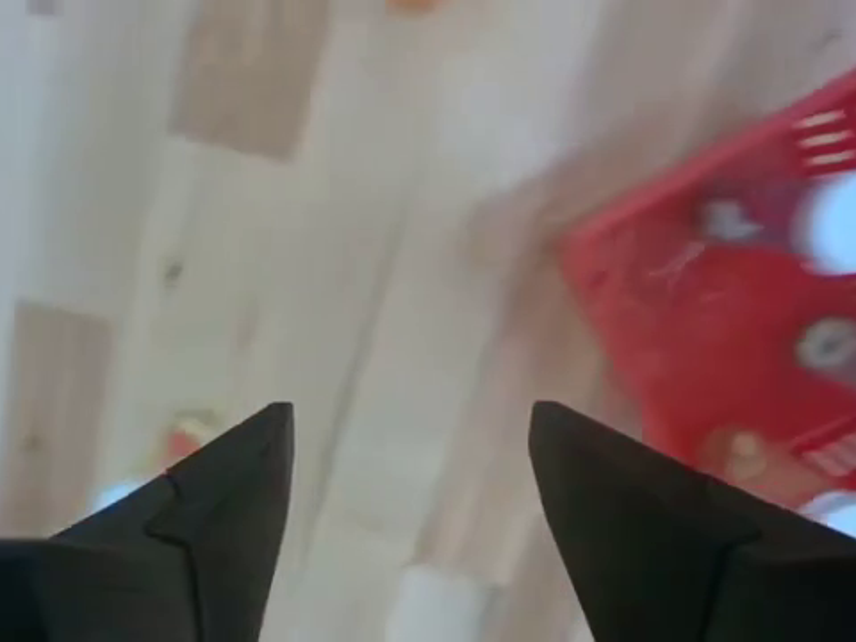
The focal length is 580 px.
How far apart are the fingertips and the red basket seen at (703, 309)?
16.4 centimetres.
